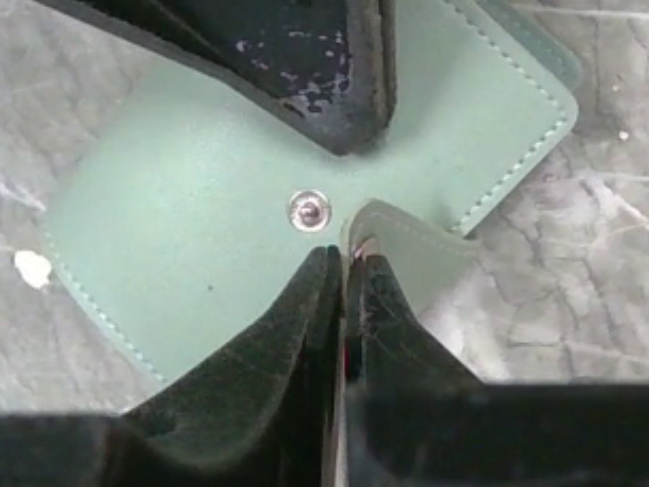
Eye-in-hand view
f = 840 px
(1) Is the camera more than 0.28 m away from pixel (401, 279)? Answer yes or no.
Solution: no
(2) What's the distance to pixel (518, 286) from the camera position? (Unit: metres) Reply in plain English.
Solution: 0.190 m, roughly.
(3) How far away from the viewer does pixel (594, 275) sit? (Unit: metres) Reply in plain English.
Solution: Its depth is about 0.185 m.
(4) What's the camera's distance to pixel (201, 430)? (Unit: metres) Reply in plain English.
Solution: That's 0.078 m.
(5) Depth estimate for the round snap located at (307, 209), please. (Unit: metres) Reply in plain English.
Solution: Approximately 0.171 m.
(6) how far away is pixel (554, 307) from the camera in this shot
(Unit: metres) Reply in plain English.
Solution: About 0.189 m from the camera.
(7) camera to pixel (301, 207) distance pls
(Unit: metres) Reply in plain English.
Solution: Roughly 0.171 m.
